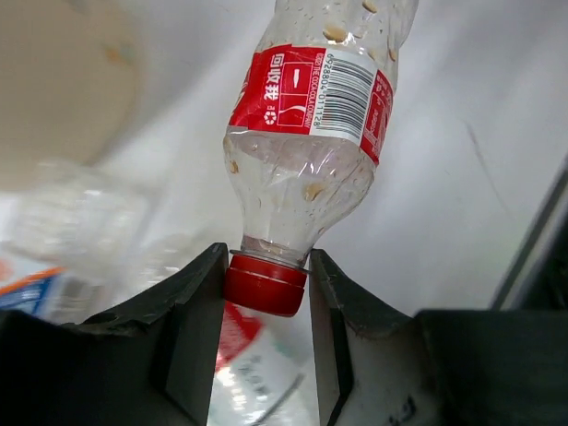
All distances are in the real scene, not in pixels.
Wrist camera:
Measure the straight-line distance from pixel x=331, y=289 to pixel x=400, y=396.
About 5.3 cm
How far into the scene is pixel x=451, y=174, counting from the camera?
About 31.1 cm
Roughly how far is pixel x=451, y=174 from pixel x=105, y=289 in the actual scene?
About 29.6 cm
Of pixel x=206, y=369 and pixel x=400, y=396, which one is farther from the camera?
Pixel x=206, y=369
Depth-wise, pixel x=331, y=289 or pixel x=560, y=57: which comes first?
Pixel x=331, y=289
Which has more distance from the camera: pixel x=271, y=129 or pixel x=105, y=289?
Pixel x=105, y=289
